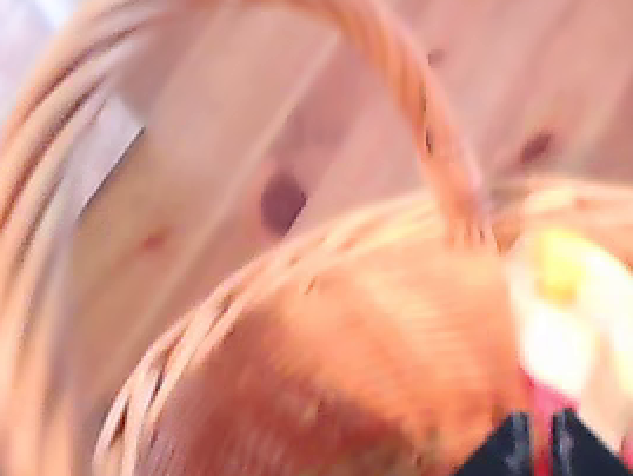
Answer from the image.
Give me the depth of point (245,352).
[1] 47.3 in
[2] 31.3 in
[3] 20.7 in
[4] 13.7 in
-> 4
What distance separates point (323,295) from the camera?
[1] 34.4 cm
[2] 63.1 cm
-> 1
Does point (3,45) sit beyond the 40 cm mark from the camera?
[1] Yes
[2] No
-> 1
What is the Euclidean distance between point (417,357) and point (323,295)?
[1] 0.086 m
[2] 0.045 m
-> 2
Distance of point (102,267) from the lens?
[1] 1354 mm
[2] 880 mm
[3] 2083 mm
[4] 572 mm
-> 4
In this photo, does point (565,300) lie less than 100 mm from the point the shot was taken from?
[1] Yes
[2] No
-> 2
